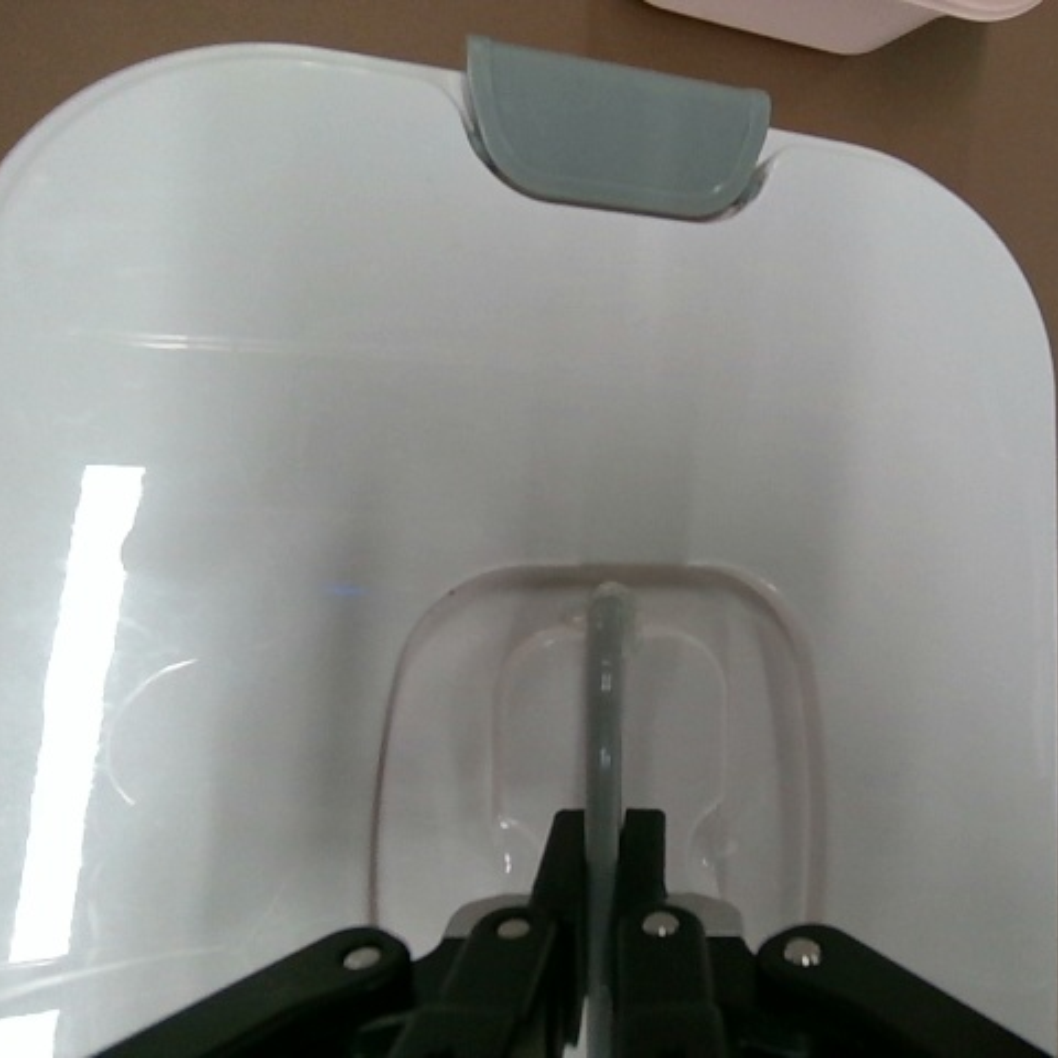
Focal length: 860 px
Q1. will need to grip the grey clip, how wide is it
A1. Around 1.2 in.

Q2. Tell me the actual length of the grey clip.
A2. Around 2.5 in.

